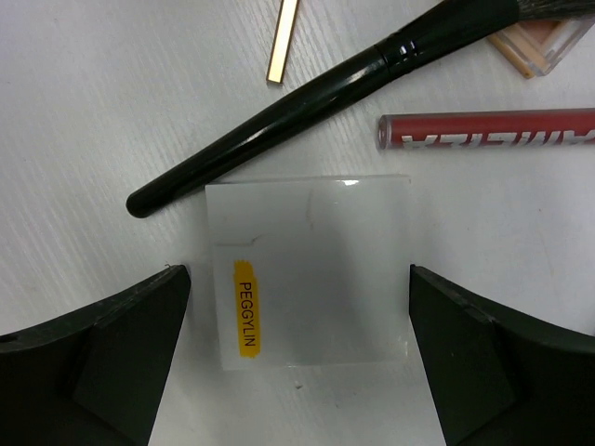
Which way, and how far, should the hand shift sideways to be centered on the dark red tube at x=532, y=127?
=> 8.6 cm to the right
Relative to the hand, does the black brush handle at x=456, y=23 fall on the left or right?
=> right
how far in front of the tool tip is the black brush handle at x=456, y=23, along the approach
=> 4.4 cm
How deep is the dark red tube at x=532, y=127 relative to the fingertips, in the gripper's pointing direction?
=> 3.0 cm
